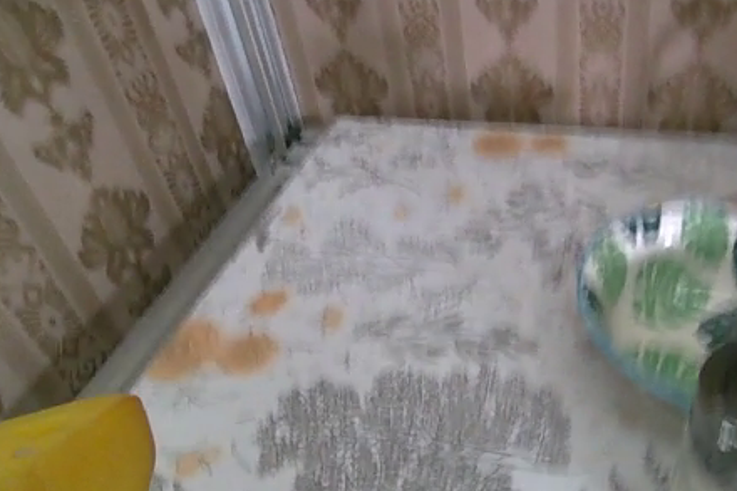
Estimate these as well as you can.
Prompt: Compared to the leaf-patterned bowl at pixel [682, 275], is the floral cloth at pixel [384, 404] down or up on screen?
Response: down

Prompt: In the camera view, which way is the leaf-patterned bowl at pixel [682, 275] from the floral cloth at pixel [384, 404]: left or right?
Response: right

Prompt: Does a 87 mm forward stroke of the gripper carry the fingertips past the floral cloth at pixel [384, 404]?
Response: no

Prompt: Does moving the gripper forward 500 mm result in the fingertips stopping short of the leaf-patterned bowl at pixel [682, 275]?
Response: no

